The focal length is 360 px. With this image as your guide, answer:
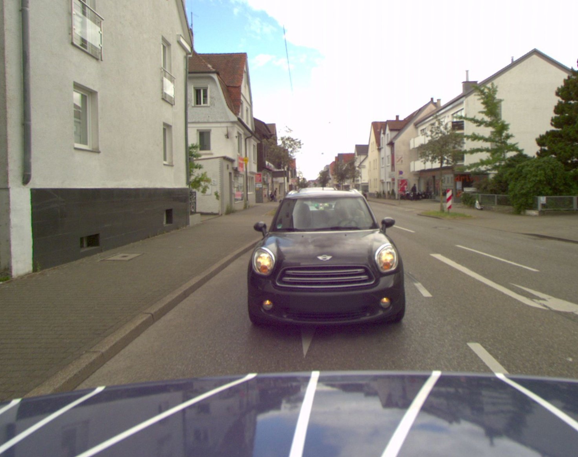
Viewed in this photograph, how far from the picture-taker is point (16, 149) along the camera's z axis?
6.24 meters

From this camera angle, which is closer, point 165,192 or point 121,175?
point 121,175

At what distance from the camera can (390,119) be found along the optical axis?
46399 millimetres

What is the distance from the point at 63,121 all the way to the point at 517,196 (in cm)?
1927

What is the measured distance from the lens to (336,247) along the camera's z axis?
4293mm

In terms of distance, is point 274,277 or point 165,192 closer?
point 274,277

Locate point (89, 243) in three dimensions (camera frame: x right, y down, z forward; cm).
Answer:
(-451, 30, 864)

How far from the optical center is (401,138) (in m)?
42.7

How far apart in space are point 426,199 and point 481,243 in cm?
2834

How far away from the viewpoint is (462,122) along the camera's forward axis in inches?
1141

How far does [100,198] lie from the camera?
8647 millimetres

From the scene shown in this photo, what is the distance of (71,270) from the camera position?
7.64 m

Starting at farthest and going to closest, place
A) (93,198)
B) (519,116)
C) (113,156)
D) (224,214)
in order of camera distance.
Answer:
1. (519,116)
2. (224,214)
3. (113,156)
4. (93,198)

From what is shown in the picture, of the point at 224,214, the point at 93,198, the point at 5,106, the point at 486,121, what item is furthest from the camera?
the point at 486,121

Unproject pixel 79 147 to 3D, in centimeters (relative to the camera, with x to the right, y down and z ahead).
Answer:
(-473, -188, 842)

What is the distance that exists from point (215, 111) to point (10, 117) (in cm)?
1802

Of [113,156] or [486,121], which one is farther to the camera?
[486,121]

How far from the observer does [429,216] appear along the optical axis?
754 inches

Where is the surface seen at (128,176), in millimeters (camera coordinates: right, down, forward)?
(-4276, -1443, 9929)

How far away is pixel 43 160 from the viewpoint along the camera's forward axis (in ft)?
22.6

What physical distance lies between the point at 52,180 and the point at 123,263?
7.18 feet

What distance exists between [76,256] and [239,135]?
1881 centimetres

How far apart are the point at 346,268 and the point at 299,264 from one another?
0.48 metres
